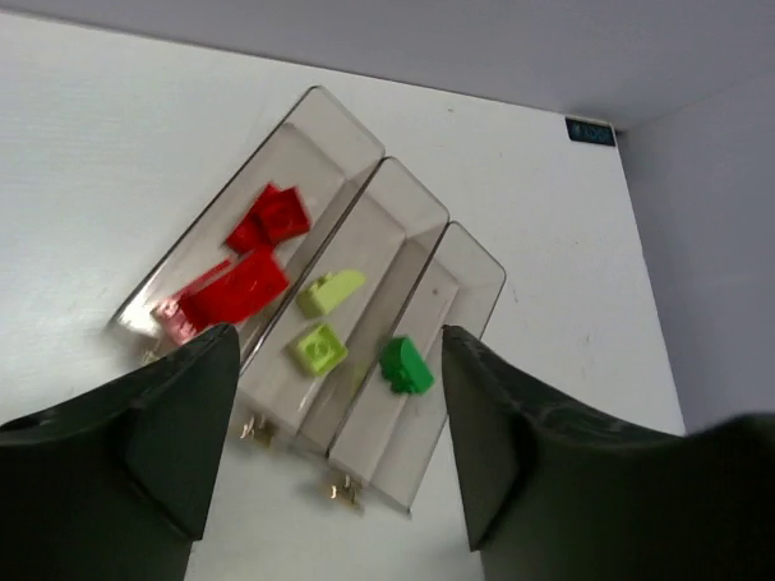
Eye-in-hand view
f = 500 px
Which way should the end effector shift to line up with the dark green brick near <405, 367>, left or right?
Right.
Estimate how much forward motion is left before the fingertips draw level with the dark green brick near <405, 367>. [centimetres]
12.1 centimetres.
